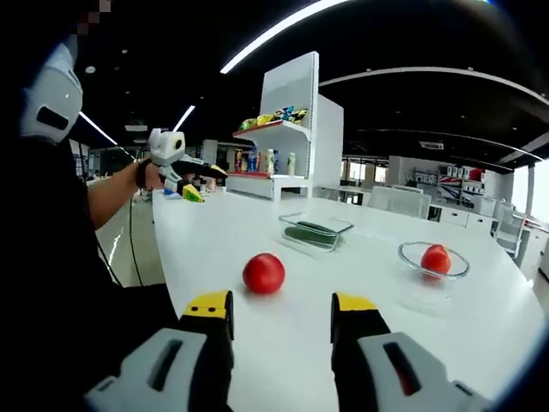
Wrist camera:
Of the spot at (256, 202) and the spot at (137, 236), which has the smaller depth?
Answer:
spot at (256, 202)
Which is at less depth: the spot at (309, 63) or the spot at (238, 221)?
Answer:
spot at (238, 221)
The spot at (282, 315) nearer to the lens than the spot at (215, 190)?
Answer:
Yes.
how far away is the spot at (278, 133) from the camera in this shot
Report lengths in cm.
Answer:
135
